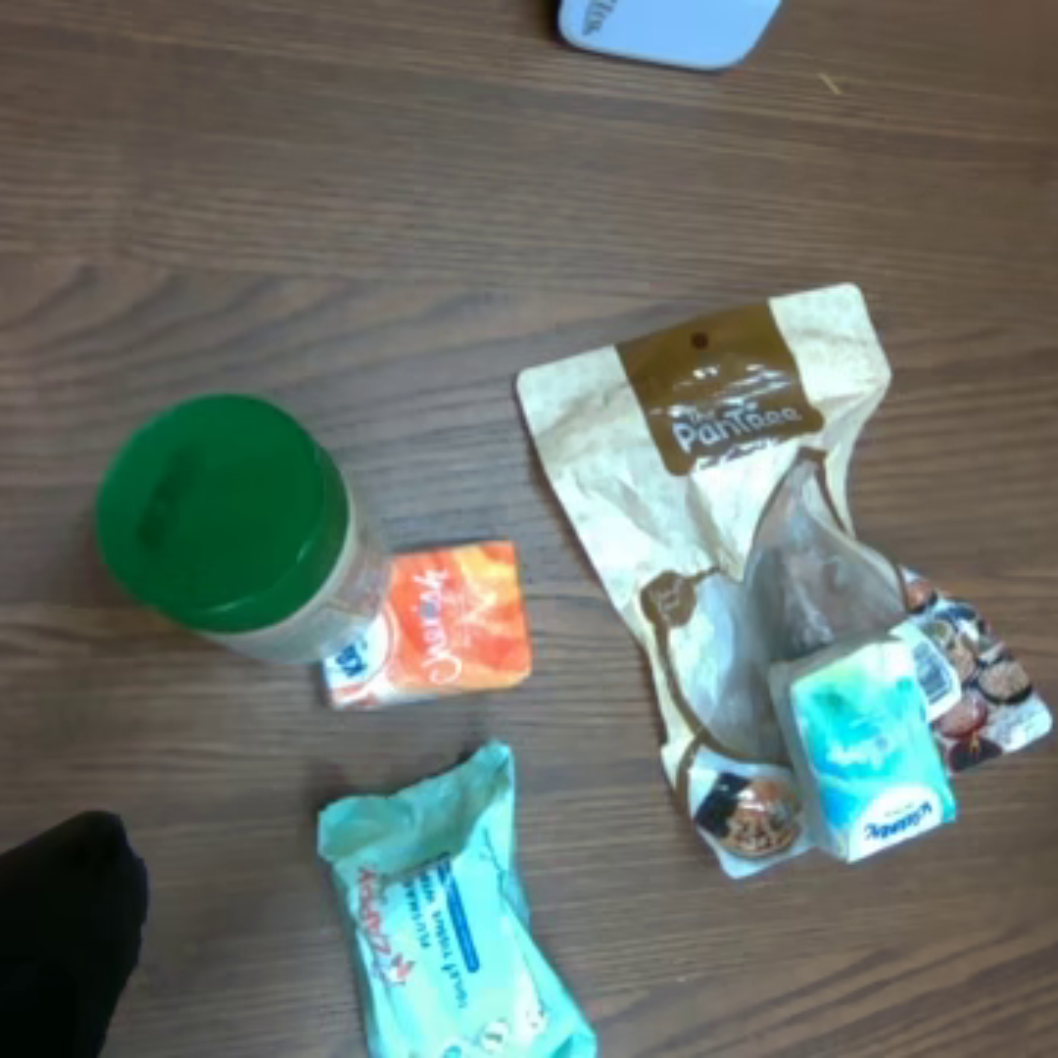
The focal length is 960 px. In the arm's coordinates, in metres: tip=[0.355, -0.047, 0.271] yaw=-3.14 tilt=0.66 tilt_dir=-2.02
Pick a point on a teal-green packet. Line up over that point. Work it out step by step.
Teal-green packet: pixel (468, 997)
Where the gripper would land: (367, 713)
Offset right in the picture ≈ 0.038 m
Offset up in the picture ≈ -0.099 m
Picture right, in the arm's axes = (cos(yaw), sin(yaw)) = (cos(-3.14), sin(-3.14)) = (-1.000, -0.002)
Picture up, in the arm's axes = (-sin(yaw), cos(yaw)) = (0.002, -1.000)
Move = offset right × picture right + offset up × picture up = 0.038 × (-1.000, -0.002) + (-0.099) × (0.002, -1.000) = (-0.038, 0.099) m
Goal = tip + move = (0.355, -0.047) + (-0.038, 0.099) = (0.317, 0.052) m
Distance to move = √((-0.038)² + 0.099²) = 0.106 m
Lined up before the move (within 0.02 m)? 0.106 ≥ 0.02, so no
